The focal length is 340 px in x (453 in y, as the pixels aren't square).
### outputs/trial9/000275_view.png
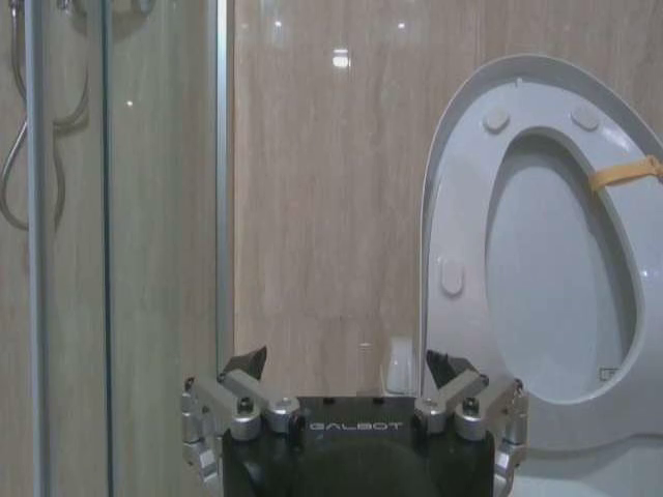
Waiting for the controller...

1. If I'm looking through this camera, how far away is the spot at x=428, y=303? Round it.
44 centimetres.
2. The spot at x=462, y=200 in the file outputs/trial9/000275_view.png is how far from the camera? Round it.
48 centimetres.
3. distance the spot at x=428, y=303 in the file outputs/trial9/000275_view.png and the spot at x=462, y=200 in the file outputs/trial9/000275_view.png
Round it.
13 centimetres.
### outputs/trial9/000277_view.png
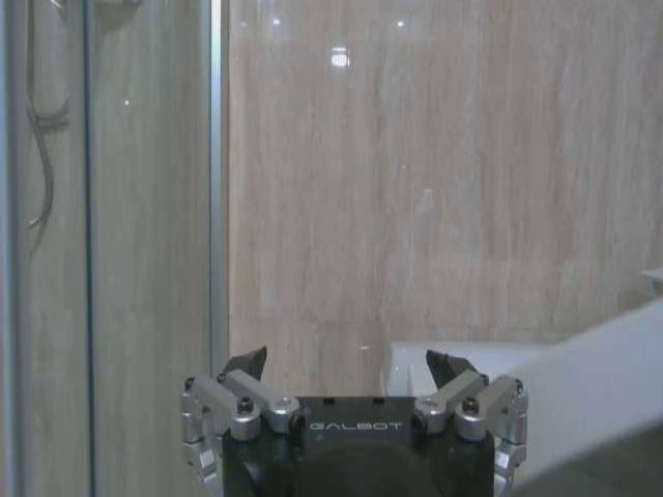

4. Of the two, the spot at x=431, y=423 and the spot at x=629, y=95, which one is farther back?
The spot at x=629, y=95.
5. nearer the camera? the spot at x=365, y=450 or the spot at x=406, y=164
The spot at x=365, y=450.
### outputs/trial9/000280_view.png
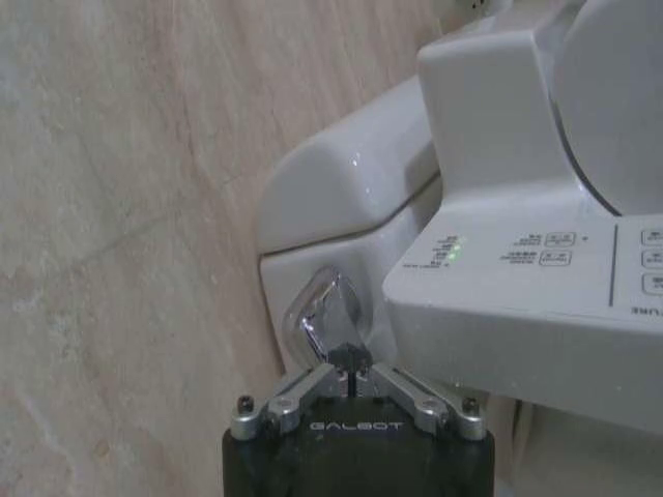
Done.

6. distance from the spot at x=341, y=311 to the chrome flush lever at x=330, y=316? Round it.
1 centimetre.
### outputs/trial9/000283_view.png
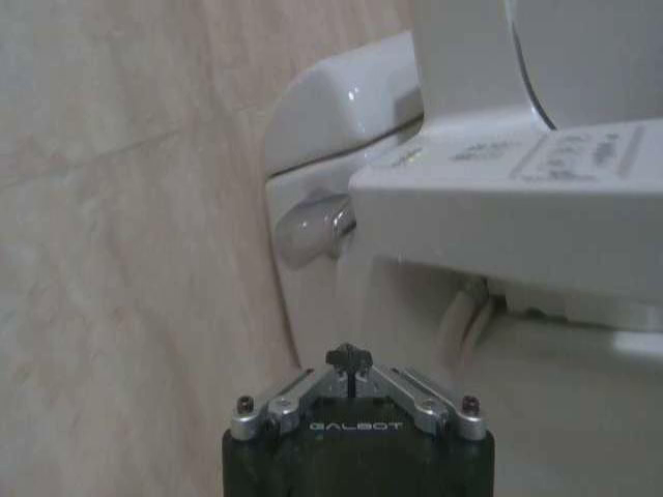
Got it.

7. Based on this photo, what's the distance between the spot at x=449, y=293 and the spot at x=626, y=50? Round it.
14 centimetres.
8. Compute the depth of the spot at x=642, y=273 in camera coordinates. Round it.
12 centimetres.
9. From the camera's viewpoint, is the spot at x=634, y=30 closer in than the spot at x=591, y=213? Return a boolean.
False
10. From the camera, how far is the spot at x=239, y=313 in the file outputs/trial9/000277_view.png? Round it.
62 centimetres.
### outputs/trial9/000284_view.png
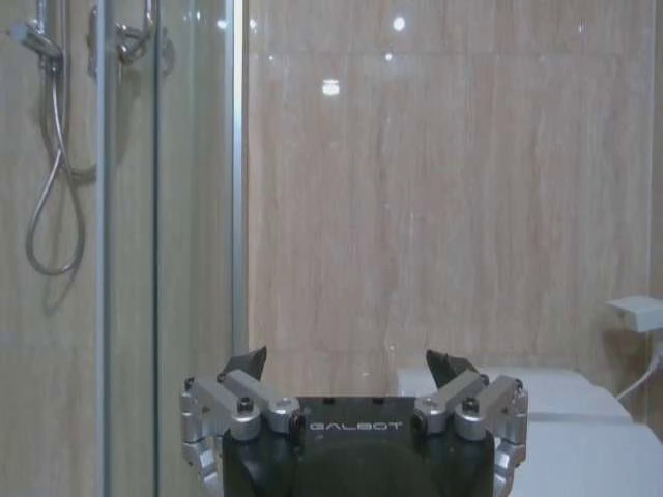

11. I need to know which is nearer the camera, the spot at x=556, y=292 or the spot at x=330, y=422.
The spot at x=330, y=422.
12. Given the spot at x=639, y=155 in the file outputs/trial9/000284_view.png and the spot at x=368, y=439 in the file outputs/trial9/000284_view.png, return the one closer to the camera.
The spot at x=368, y=439 in the file outputs/trial9/000284_view.png.
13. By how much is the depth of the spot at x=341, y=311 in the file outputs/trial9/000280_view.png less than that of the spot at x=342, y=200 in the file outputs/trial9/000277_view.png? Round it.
37 centimetres.
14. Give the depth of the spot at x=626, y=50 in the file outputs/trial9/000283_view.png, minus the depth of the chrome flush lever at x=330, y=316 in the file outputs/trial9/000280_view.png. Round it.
-7 centimetres.
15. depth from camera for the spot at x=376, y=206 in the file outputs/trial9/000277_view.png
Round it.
61 centimetres.
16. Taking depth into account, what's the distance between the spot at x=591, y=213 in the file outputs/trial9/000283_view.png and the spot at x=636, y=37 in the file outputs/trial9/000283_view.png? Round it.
10 centimetres.
